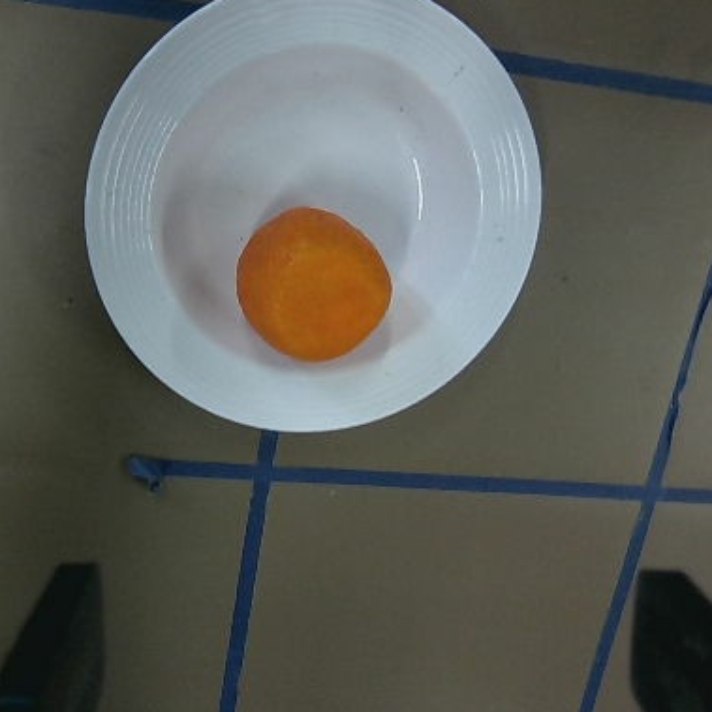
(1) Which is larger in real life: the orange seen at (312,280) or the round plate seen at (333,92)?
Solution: the round plate
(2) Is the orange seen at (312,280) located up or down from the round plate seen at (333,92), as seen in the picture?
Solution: down
